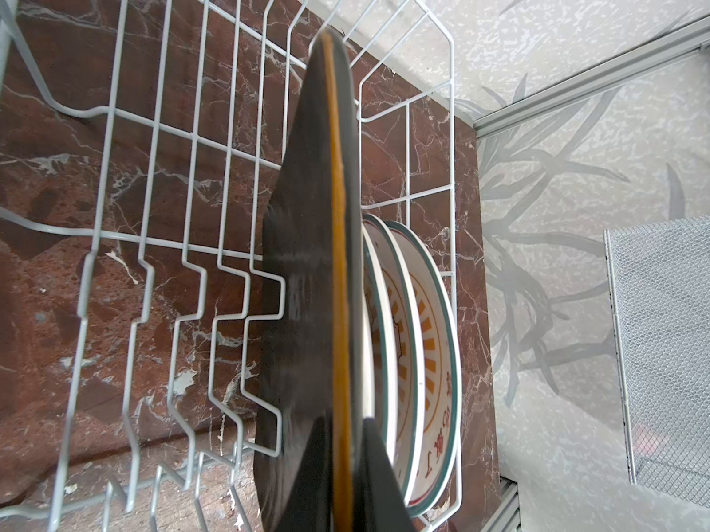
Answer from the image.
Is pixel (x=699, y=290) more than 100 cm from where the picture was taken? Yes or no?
No.
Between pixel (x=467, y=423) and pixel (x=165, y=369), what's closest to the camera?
Pixel (x=165, y=369).
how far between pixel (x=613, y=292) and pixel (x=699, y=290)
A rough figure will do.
14 cm.
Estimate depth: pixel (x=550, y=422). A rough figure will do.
60 cm.
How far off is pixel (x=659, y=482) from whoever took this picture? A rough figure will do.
42 cm.
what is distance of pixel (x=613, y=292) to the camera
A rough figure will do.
45 cm.
